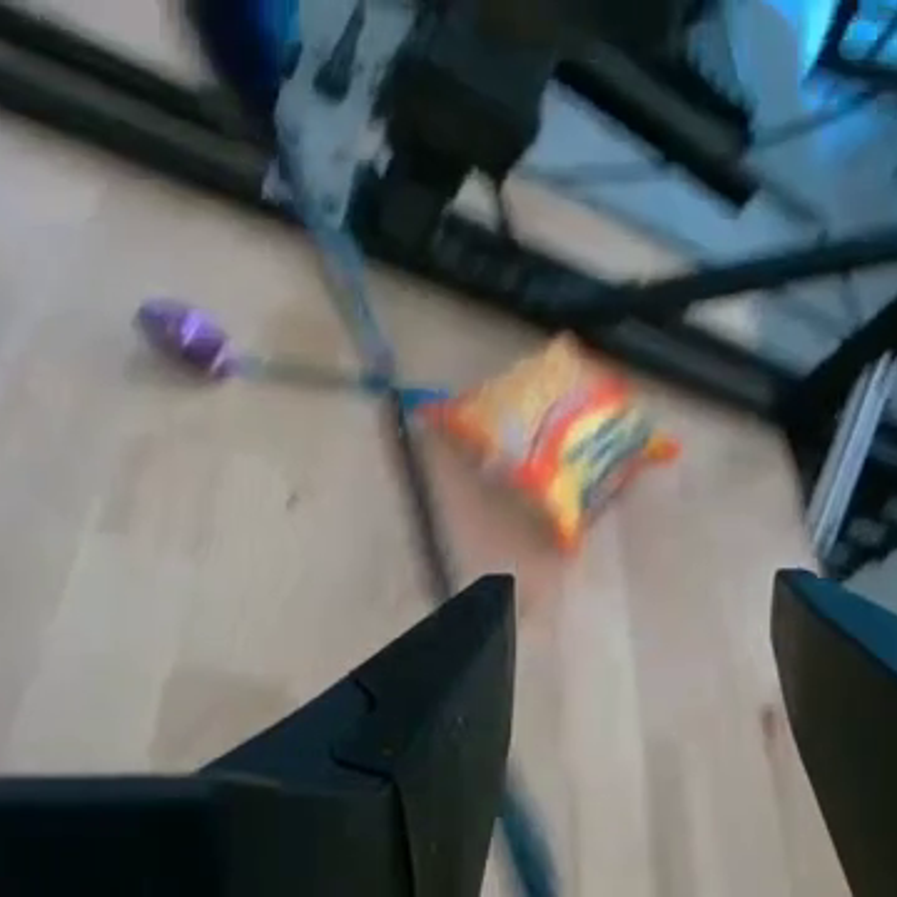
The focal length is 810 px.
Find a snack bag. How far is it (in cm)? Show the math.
Location: (549, 422)
Edge pixels: (501, 374), (617, 490)
Apparent size = sqrt((617 - 501)^2 + (490 - 374)^2) = 164 px
Real size ≈ 9.8 cm
Depth = focal length * real size / apparent size = 810 * 9.8 / 164 = 48.4 cm
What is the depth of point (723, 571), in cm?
54.0
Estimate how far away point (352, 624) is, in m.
0.374
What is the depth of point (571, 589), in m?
0.459
